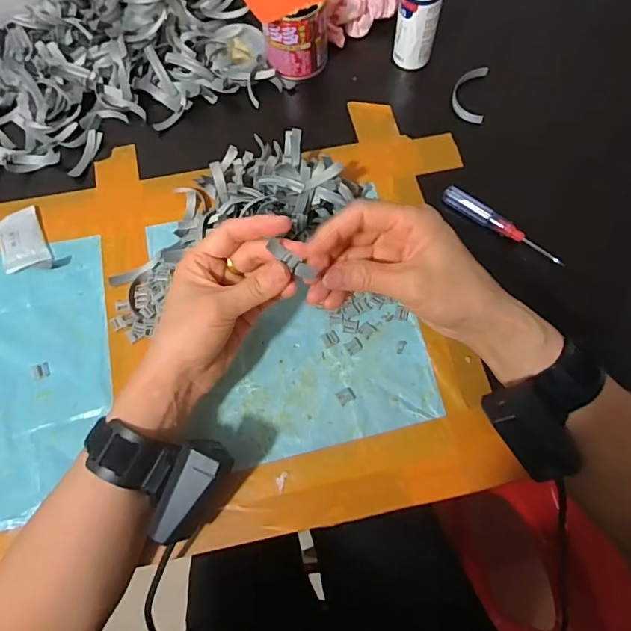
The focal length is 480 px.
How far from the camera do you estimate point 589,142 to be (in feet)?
2.301

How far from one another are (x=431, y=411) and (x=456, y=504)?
24.72 inches

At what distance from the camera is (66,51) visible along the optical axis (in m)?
0.510

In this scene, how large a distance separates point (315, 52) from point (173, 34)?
15.5cm

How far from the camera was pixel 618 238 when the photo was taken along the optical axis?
67.5cm

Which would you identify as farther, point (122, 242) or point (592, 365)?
point (122, 242)

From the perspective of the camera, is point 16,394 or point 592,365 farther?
point 16,394

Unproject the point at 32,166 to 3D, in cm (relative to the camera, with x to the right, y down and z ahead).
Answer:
(-28.5, -15.0, 47.8)

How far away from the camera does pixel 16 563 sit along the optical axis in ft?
0.983

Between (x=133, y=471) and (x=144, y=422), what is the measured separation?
3.2 cm

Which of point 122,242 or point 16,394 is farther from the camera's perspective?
point 122,242

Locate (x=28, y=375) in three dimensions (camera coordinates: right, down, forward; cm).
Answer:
(-24.2, 5.1, 40.0)

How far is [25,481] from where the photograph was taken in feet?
1.216

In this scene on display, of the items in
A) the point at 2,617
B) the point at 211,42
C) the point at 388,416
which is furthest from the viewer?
the point at 211,42

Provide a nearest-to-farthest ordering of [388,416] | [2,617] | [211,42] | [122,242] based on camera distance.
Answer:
1. [2,617]
2. [388,416]
3. [122,242]
4. [211,42]

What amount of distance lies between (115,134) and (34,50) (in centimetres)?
15.0

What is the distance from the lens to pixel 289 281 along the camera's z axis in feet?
1.043

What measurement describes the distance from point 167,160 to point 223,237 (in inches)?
8.23

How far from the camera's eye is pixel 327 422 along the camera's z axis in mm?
382

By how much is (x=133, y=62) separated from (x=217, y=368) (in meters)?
0.356

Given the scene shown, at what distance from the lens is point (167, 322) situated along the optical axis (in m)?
0.326

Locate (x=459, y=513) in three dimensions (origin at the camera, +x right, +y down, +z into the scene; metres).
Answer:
(0.274, 0.376, 0.904)

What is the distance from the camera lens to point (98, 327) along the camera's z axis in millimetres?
414
